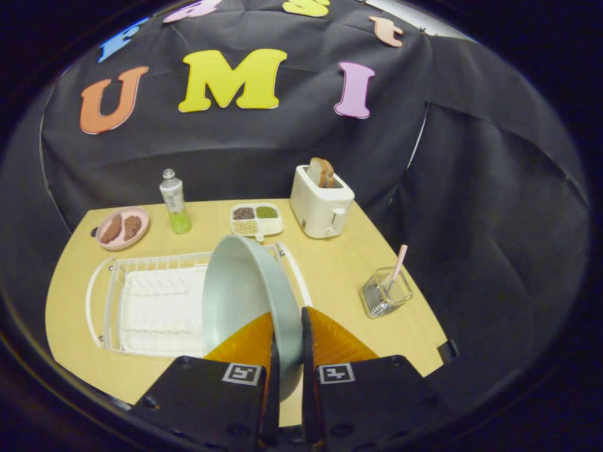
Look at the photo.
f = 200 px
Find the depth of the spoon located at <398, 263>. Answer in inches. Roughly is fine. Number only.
16
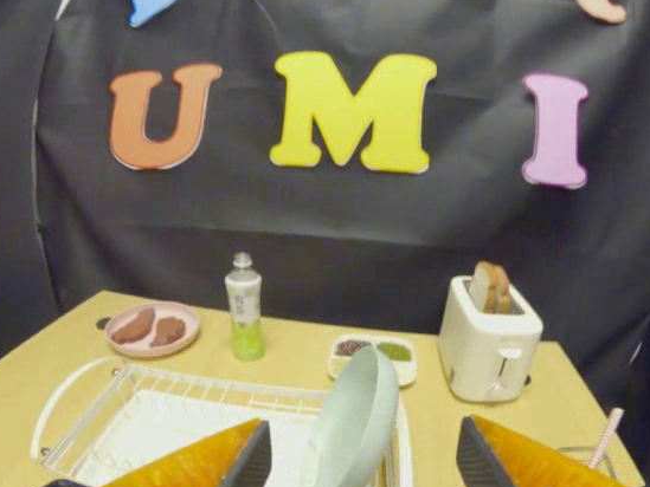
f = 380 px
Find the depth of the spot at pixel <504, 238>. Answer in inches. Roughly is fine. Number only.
31
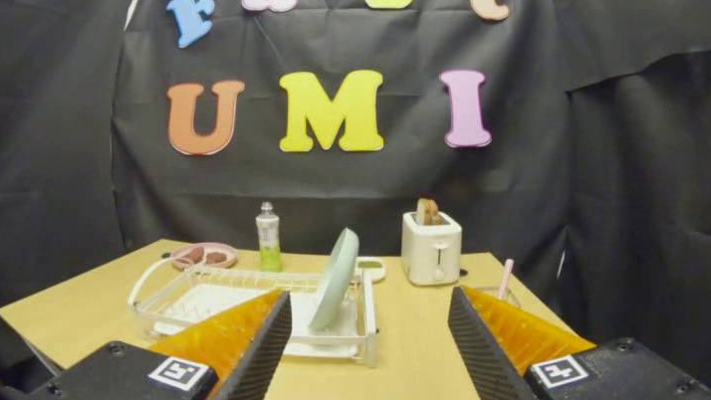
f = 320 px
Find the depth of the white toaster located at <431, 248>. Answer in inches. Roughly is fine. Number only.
29
